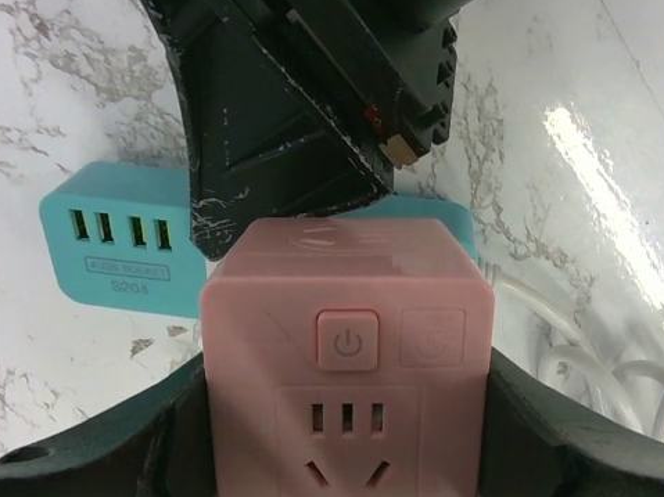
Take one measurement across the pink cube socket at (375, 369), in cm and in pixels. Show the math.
True size: about 5.6 cm
Opposite edges: (205, 369), (488, 369)
Size in the image = 488 - 205 = 283 px
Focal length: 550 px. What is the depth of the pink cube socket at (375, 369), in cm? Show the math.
Depth = focal length * true size / size in the image = 550 * 5.6 / 283 = 10.9 cm
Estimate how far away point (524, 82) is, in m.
0.207
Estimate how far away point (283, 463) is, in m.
0.114
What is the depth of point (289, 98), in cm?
13.4
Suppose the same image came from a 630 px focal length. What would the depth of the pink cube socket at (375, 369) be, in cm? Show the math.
Depth = focal length * true size / size in the image = 630 * 5.6 / 283 = 12.5 cm
